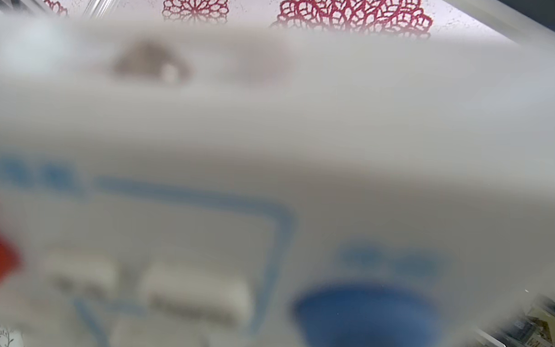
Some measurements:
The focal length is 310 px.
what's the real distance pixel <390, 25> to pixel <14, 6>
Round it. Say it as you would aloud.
seventy-five centimetres
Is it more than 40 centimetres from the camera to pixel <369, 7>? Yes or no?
yes
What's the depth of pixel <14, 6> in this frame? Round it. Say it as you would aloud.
forty-two centimetres
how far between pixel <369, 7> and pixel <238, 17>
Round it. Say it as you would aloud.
twenty-nine centimetres
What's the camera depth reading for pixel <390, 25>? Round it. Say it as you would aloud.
seventy-nine centimetres
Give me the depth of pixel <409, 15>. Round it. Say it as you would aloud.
seventy-nine centimetres
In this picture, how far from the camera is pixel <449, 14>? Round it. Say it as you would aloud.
seventy-nine centimetres
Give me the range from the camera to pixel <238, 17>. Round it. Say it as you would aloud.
seventy-eight centimetres
